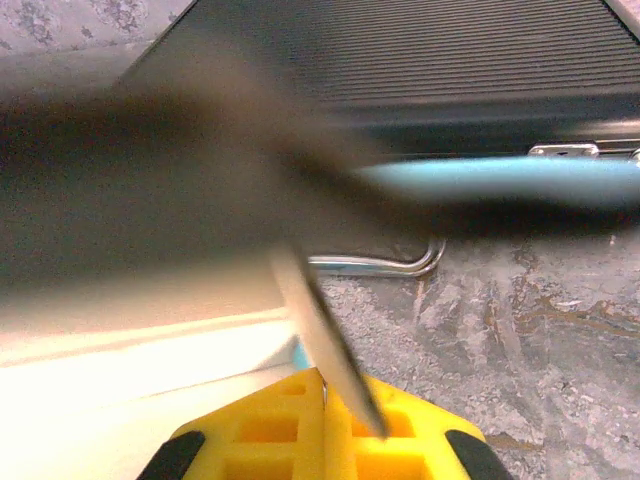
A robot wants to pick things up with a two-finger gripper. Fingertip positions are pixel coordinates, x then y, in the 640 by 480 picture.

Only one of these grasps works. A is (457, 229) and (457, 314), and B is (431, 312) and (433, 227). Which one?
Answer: B

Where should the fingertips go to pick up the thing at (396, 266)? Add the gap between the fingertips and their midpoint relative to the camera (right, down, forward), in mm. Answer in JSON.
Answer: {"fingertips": [[372, 296], [378, 247]], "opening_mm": 30, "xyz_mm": [27, 15, 192]}

